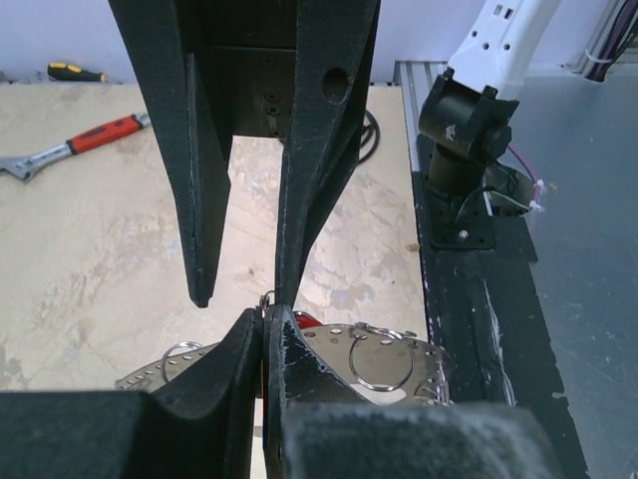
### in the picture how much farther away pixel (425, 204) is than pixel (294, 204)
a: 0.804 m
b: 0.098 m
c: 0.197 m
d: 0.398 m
d

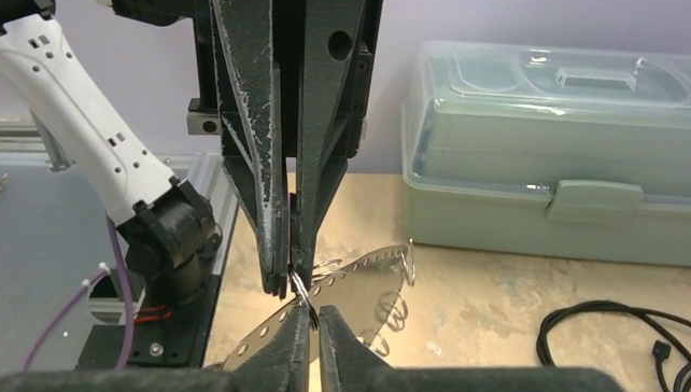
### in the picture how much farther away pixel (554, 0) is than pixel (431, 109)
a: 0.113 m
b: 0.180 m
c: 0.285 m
a

